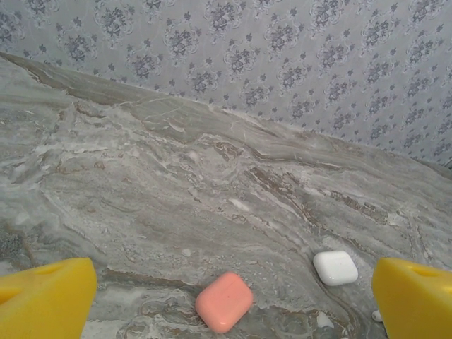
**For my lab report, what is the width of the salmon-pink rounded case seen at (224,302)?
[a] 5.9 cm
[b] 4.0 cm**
a

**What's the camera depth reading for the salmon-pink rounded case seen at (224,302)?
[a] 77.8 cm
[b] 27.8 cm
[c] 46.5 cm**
b

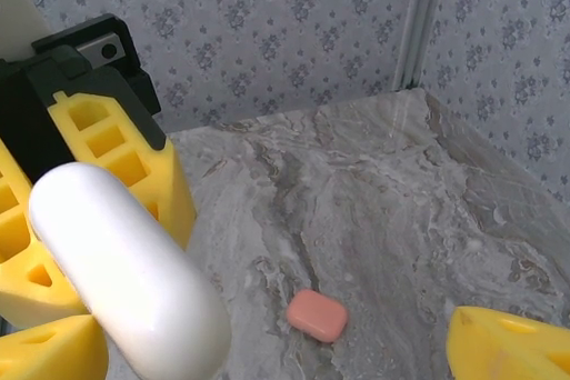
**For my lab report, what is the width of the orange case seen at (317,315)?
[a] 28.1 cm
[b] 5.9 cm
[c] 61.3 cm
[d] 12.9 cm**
b

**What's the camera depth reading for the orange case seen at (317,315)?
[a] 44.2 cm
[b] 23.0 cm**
a

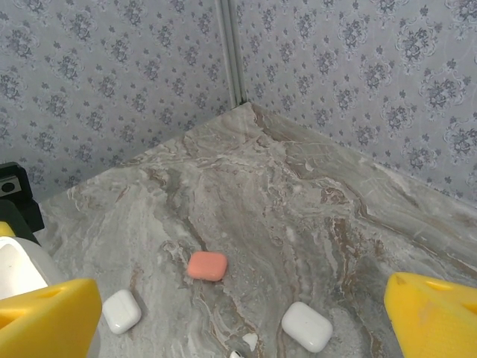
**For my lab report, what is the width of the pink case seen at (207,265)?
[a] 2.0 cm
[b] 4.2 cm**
b

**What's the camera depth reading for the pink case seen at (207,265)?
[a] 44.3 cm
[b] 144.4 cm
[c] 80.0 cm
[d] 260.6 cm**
a

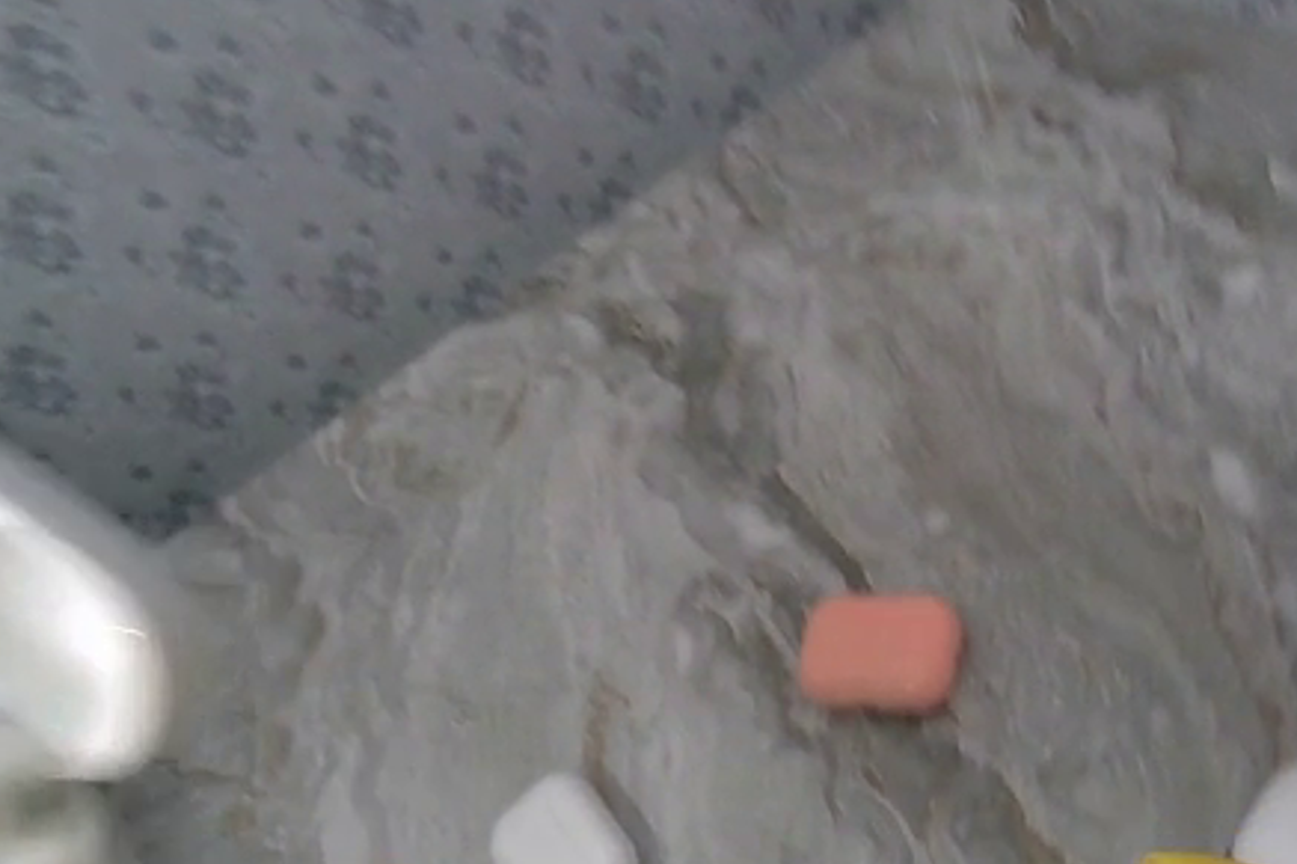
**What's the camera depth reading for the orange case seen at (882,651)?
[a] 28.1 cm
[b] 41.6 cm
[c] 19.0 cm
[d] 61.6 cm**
b

